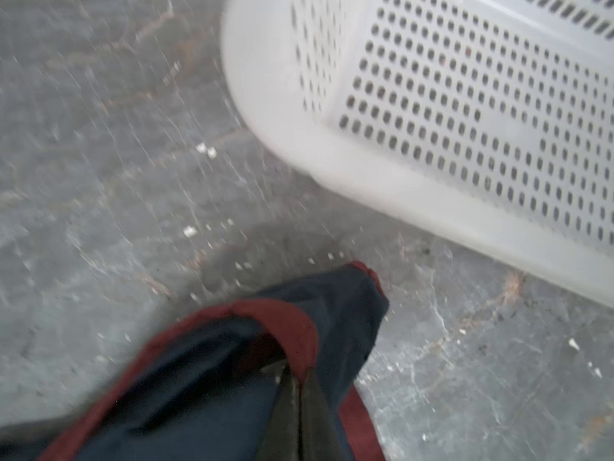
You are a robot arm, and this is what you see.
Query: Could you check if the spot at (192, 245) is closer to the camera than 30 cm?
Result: Yes
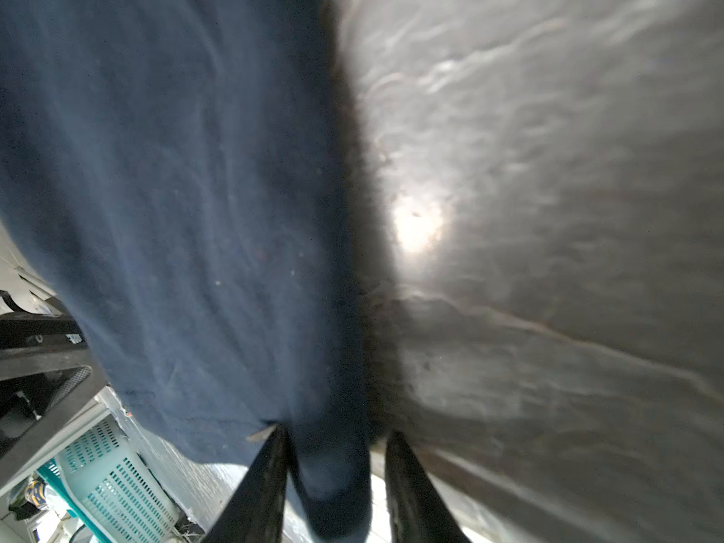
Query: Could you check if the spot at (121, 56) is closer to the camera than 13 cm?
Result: Yes
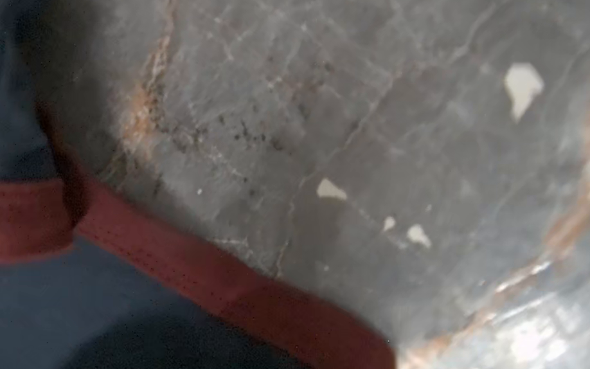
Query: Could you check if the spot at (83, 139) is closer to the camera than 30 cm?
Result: Yes
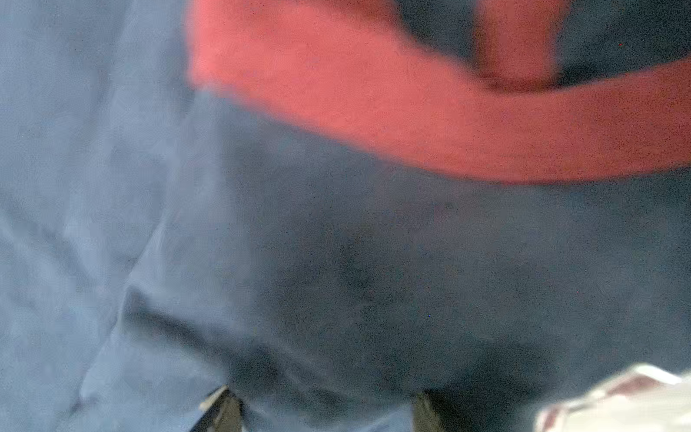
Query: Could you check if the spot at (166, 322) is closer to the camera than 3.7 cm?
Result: No
